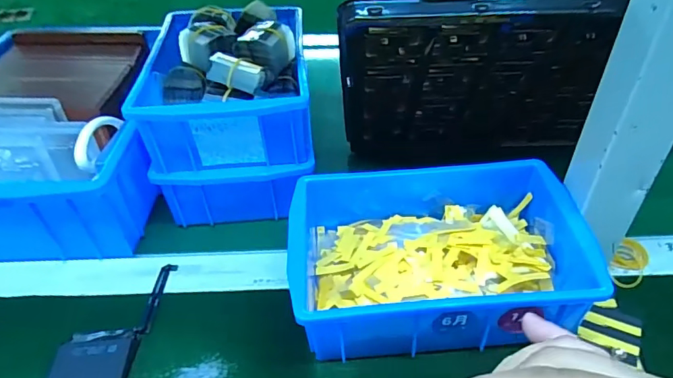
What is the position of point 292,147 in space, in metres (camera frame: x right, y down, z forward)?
(-0.034, -0.032, 0.385)

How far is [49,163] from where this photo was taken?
0.42 m

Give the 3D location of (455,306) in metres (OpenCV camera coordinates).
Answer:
(0.074, 0.073, 0.290)

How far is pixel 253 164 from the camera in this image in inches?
15.52

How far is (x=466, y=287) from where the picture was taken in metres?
0.33

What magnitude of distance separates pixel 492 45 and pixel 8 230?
0.39 meters

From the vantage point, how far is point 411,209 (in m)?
0.40

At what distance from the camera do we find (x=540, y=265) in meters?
0.33

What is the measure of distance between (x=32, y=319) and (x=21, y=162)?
0.13 m

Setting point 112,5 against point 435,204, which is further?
point 112,5

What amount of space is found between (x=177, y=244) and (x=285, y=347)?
162mm

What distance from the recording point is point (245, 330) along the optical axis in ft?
1.14

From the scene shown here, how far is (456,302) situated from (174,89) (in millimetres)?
289

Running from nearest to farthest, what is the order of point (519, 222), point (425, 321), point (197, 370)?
1. point (425, 321)
2. point (197, 370)
3. point (519, 222)

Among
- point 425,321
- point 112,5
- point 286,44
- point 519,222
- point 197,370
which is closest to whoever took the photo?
point 425,321

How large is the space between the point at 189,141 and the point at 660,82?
0.32 metres

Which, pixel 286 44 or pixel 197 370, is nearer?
pixel 197 370

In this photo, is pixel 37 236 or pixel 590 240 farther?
pixel 37 236

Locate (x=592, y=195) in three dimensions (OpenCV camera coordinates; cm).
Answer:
(17.4, 0.4, 31.3)

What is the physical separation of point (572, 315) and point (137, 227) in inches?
13.66

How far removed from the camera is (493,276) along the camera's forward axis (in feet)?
1.08

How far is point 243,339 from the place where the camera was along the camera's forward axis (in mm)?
341

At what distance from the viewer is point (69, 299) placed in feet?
1.23
